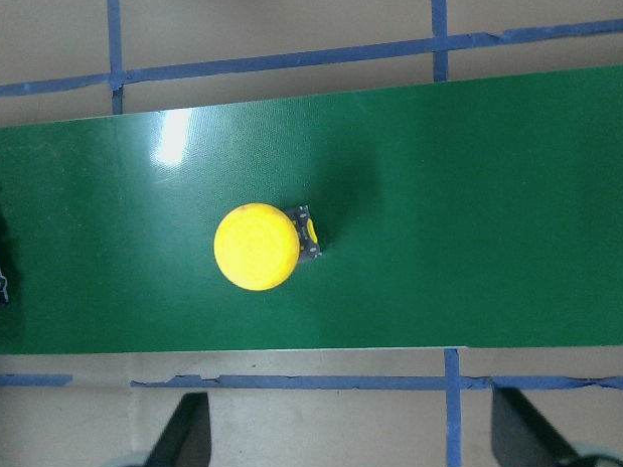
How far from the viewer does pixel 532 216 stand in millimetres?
256

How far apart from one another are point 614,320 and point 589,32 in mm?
189

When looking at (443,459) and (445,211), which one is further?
(443,459)

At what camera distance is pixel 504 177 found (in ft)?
0.84

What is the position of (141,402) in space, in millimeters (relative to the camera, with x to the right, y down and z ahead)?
(-137, 136, 378)

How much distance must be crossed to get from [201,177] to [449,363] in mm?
216

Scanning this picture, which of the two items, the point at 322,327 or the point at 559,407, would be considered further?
the point at 559,407

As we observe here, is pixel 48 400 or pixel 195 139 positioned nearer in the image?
pixel 195 139

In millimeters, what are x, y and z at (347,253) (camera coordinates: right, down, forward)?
(21, 11, 274)

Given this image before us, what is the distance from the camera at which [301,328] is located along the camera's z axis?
0.28 m

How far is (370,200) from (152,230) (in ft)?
0.45

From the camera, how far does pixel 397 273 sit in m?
0.27

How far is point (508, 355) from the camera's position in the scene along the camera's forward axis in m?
0.33

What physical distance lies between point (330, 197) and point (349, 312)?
0.07 m

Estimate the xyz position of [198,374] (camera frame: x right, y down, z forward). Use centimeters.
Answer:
(-8.9, 11.1, 36.9)

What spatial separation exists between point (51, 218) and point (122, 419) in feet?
0.59

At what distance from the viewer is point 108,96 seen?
362 mm

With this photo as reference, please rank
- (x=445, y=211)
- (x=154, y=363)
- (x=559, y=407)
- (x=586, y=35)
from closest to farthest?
(x=445, y=211), (x=586, y=35), (x=559, y=407), (x=154, y=363)

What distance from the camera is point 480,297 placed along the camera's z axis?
262mm

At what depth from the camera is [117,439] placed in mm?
384

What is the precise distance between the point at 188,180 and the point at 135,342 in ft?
0.35

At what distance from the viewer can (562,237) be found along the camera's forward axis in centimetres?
25.4

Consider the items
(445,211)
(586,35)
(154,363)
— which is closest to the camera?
(445,211)
